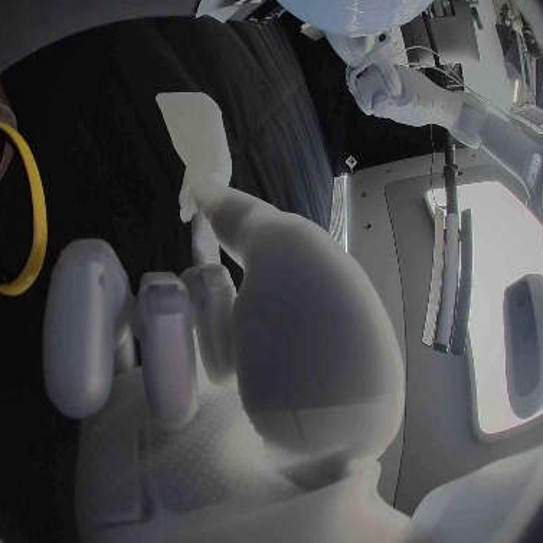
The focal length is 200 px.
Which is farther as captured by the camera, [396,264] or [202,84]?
[396,264]

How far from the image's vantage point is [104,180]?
34.9 cm

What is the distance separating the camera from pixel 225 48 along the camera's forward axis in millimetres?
769

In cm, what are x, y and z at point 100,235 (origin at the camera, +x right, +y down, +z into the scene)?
(-41.5, -6.5, 34.5)

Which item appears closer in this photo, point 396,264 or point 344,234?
point 396,264

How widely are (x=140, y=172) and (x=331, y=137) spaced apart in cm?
273.1

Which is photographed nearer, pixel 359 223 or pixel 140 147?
pixel 140 147

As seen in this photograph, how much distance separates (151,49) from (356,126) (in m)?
2.59

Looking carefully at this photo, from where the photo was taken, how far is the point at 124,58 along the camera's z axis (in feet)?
1.12

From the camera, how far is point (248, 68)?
957 millimetres

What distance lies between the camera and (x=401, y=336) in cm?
125.7

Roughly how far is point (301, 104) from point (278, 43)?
1.956 feet

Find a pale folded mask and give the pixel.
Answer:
[198,147]

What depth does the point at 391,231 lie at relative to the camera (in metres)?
1.78

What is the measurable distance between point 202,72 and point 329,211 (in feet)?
6.56

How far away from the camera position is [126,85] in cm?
36.4

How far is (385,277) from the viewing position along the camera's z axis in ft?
5.20

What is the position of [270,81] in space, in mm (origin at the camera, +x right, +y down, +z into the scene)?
(29, -1161, 1198)
